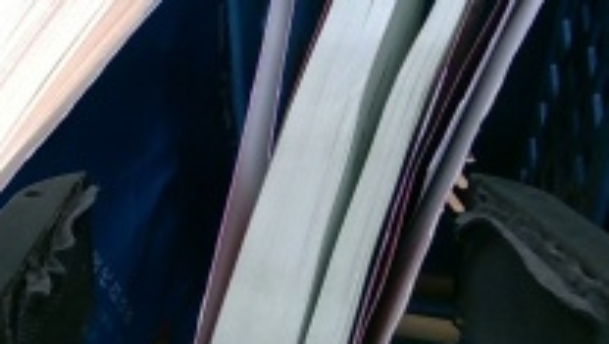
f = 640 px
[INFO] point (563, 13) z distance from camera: 21.4 cm
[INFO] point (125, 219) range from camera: 15.9 cm
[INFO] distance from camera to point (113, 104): 13.6 cm
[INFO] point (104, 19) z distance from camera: 13.8 cm
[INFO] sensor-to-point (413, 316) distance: 34.9 cm
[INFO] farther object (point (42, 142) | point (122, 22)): point (122, 22)
